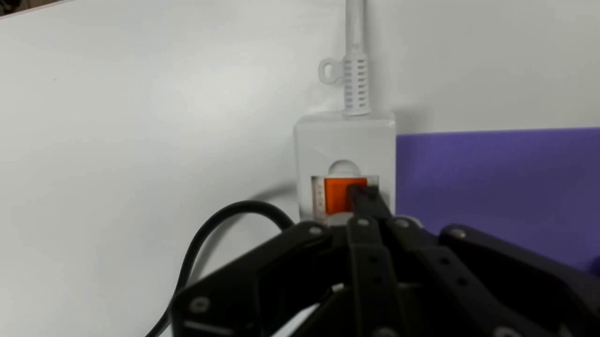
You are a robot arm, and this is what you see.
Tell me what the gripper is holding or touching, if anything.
The gripper's tip appears to be touching the orange switch on the white box.
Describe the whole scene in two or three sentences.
A black gripper reaches in from the bottom of the view toward a white plastic box with an orange switch and a white cord coming out of its top. The box rests on a white surface, with a flat purple item to its right. A black cable curves across the surface on the left.
What depth does the camera see the white table seen at (141,93) at? Use centimeters. A rough figure will do.
22
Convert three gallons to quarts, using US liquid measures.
Three US gallons equal 12 quarts.
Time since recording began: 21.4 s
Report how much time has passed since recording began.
21.4 s
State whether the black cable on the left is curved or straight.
Curved
distance the white table seen at (141,93) and the orange rocker switch seen at (335,197)
Use centimeters. A rough figure will do.
14
